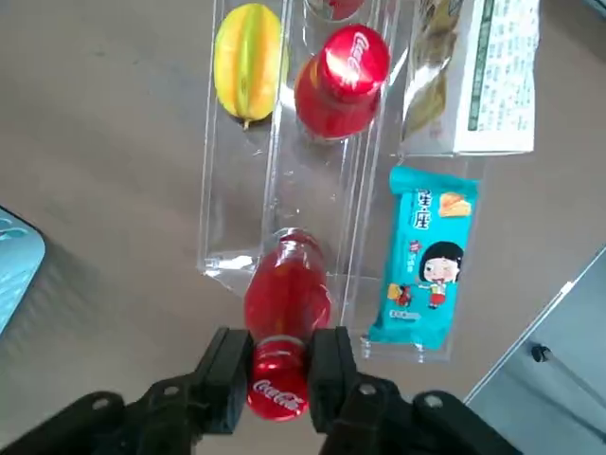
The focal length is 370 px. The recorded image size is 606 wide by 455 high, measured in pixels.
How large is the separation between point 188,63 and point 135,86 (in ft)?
0.207

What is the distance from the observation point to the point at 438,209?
0.231 m

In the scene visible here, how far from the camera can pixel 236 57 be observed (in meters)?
0.333

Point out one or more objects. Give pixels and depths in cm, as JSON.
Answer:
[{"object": "greenish tinge", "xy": [248, 60], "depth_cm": 32.4}, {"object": "teal snack packet", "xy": [424, 256], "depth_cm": 23.5}]

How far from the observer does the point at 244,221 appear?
1.372 ft

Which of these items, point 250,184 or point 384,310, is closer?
point 384,310

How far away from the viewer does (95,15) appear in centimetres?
37.7

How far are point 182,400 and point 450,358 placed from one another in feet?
1.405

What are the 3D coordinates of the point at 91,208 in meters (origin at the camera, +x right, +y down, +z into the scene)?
(-0.244, -0.027, 0.414)

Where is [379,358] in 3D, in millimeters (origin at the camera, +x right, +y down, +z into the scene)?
(91, 157, 451)

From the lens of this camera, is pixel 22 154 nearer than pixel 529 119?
No

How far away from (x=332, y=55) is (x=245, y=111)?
22.1cm

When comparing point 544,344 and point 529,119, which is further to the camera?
point 544,344

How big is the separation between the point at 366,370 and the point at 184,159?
0.332 metres

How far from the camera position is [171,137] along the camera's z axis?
0.401 meters

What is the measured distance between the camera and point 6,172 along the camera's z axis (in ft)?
1.329

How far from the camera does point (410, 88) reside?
0.793 ft

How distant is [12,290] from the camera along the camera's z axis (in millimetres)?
393
